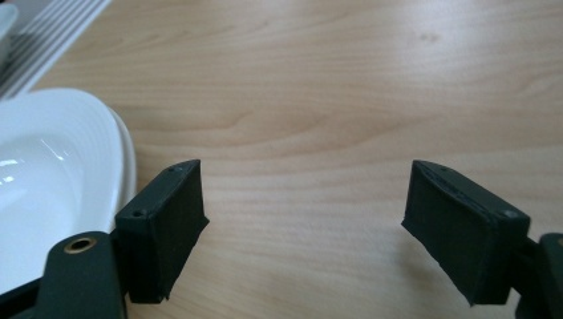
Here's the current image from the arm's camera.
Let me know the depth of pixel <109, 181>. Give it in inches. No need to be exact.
Approx. 5 inches
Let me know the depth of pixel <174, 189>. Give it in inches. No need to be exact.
Approx. 3 inches
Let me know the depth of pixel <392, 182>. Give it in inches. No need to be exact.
Approx. 5 inches
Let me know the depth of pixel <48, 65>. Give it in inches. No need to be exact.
Approx. 13 inches
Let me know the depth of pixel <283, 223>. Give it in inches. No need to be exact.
Approx. 5 inches
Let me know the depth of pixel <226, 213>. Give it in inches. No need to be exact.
Approx. 6 inches
